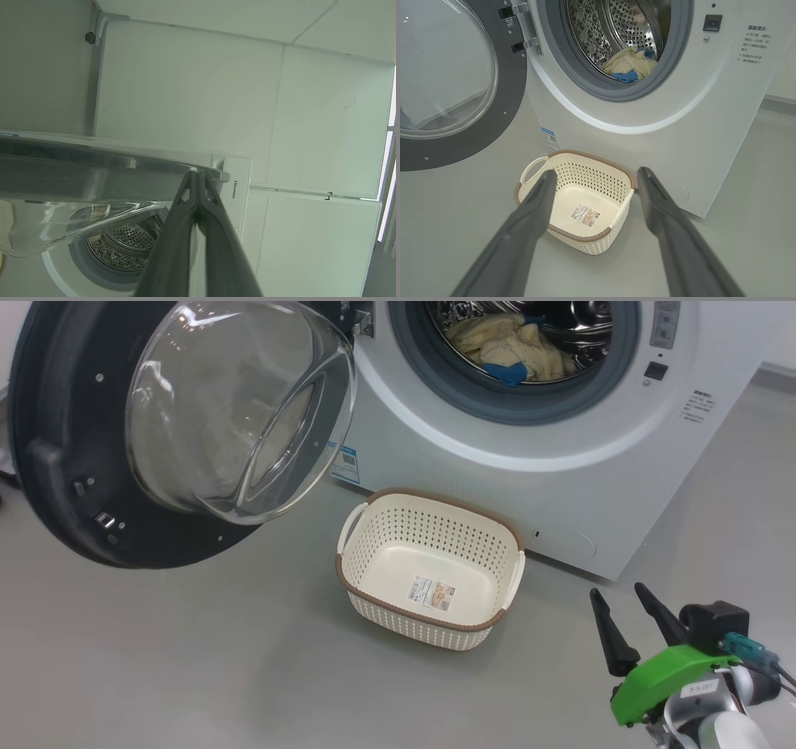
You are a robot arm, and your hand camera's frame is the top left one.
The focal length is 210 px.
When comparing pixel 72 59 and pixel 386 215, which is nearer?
pixel 72 59

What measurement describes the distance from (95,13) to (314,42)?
1.230 metres

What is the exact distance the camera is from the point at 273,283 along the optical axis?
1255 mm

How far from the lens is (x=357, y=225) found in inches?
49.27

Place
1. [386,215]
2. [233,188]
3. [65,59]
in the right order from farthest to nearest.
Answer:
[386,215], [65,59], [233,188]

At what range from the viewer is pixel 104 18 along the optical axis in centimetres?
106.5

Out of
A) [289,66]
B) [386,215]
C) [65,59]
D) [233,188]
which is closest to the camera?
[233,188]

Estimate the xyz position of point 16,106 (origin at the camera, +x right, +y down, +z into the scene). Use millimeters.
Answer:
(-638, -146, 684)

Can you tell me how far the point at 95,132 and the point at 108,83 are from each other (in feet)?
0.927

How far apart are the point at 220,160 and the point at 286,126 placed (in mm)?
757

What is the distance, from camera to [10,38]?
0.618 m

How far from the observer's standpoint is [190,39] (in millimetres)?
1108

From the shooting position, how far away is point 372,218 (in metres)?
1.252

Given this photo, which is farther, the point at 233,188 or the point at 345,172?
the point at 345,172

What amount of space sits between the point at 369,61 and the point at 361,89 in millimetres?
184

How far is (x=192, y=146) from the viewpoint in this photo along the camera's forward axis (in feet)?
3.764

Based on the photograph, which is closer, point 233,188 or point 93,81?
point 233,188

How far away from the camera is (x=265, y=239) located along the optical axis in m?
1.230

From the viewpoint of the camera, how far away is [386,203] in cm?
179.7

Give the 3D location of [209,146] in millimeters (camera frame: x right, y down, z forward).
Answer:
(68, -10, 1145)

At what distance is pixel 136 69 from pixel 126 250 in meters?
0.888

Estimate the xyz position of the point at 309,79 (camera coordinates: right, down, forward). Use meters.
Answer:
(0.634, -0.394, 1.157)

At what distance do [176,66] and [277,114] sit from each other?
2.068ft
